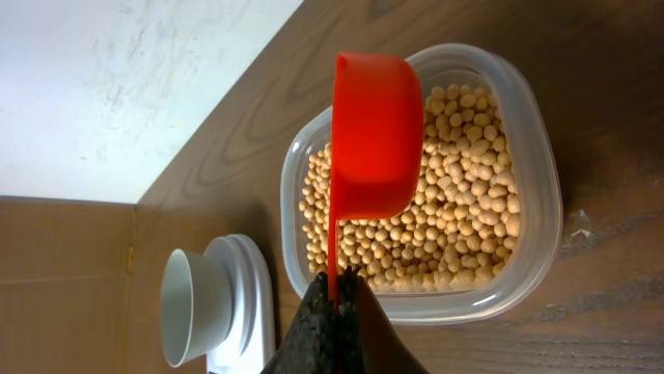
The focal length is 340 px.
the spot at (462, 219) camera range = 17 centimetres
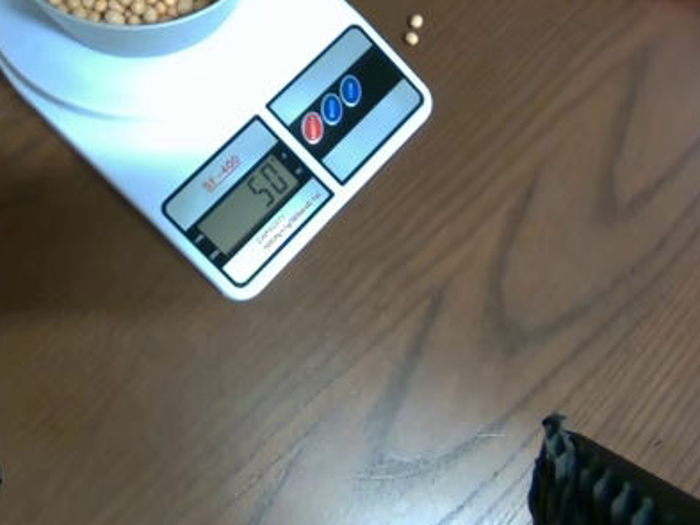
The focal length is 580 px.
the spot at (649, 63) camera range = 37 centimetres
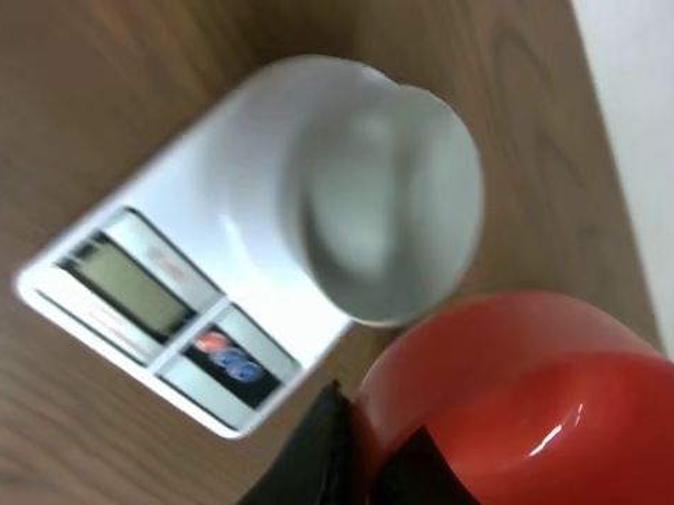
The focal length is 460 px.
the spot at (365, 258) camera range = 27 centimetres
